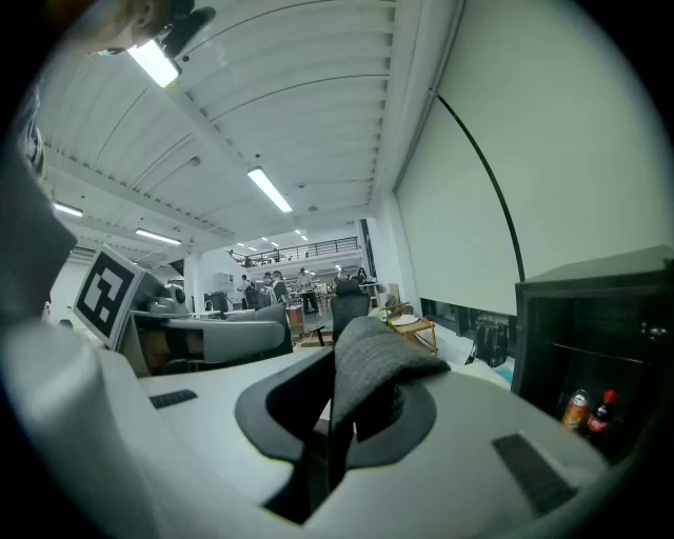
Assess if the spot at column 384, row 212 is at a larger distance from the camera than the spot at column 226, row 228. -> no
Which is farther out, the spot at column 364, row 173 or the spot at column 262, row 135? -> spot at column 364, row 173
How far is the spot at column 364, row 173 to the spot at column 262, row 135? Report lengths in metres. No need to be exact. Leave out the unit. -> 1.6
